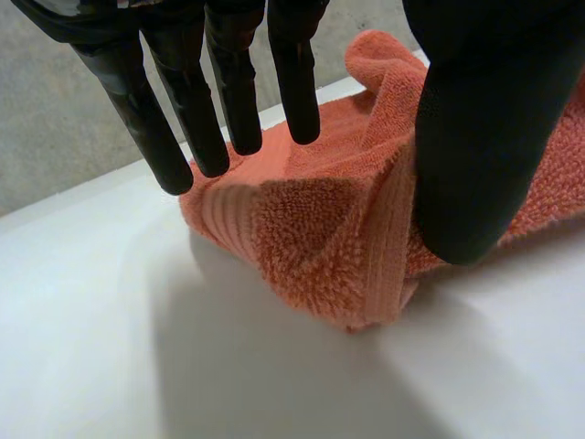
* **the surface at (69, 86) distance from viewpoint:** 0.53 metres
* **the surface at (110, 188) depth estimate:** 0.46 metres
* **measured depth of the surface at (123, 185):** 0.45 metres
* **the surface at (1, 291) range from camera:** 0.25 metres
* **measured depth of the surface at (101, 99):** 0.55 metres
